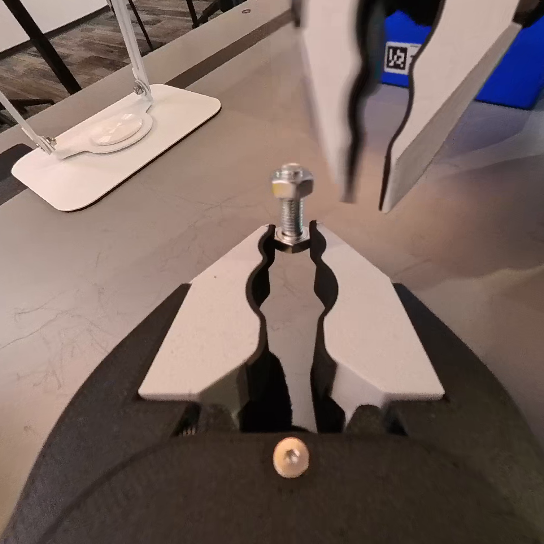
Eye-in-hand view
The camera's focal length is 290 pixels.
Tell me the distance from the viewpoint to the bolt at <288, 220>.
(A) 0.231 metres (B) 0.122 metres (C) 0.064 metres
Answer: (B)
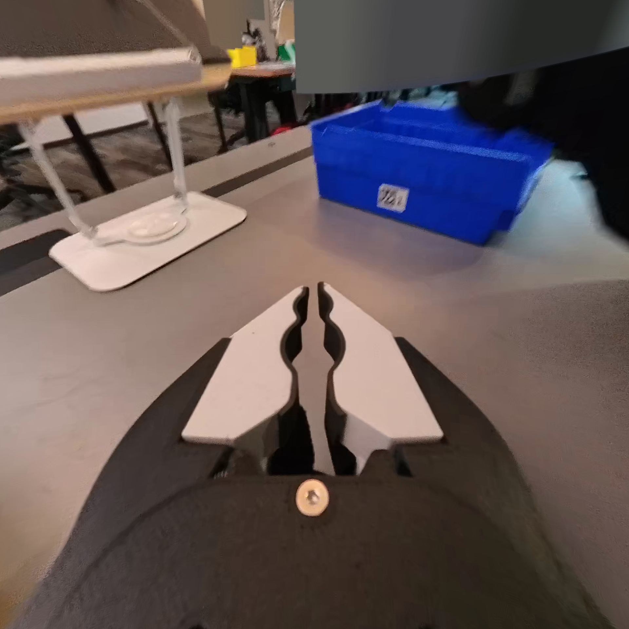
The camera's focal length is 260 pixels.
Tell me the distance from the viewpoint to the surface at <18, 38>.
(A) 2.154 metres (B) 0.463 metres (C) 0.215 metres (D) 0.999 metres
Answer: (C)
